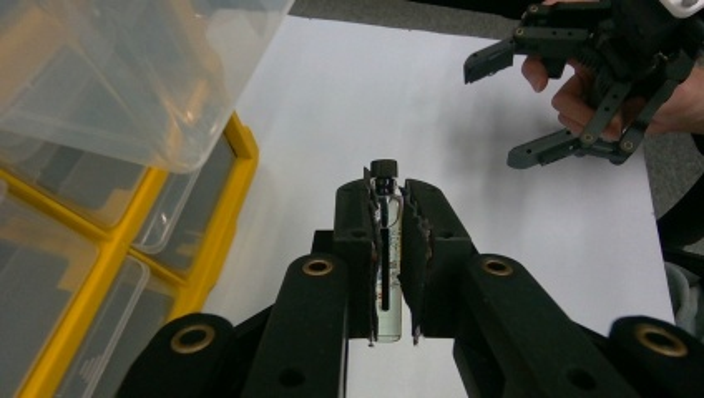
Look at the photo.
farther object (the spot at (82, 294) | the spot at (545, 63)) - the spot at (545, 63)
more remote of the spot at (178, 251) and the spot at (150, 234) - the spot at (178, 251)
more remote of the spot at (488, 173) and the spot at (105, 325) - the spot at (488, 173)
